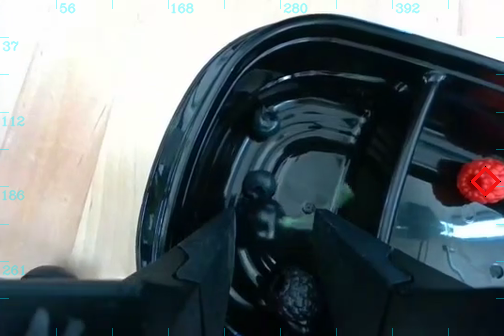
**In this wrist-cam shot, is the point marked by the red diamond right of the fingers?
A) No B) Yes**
B)

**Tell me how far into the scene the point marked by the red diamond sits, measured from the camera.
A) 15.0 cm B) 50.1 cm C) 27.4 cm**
A)

